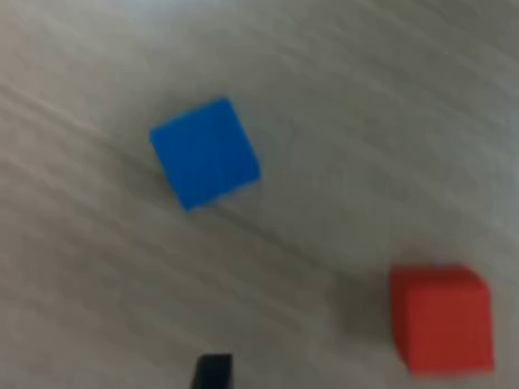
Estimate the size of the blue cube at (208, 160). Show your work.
Real size ≈ 2.6 cm
Opposite edges: (186, 113), (224, 193)
Size in pixels = √((224 - 186)² + (193 - 113)²) = 89 px
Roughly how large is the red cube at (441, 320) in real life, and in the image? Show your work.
Real size ≈ 3.3 cm
Opposite edges: (439, 267), (444, 374)
Size in pixels = √((444 - 439)² + (374 - 267)²) = 107 px
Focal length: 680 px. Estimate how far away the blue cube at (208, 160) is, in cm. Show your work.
Depth = focal length · real size / size in pixels = 680 · 2.6 / 89 = 19.9 cm
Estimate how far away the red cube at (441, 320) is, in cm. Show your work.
Depth = focal length · real size / size in pixels = 680 · 3.3 / 107 = 21.0 cm
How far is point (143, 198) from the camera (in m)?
0.22
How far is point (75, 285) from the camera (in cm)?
22.3
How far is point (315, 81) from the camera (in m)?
0.22
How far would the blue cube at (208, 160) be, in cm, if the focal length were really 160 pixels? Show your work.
Depth = focal length · real size / size in pixels = 160 · 2.6 / 89 = 4.7 cm
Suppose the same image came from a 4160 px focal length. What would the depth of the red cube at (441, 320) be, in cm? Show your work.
Depth = focal length · real size / size in pixels = 4160 · 3.3 / 107 = 128.3 cm
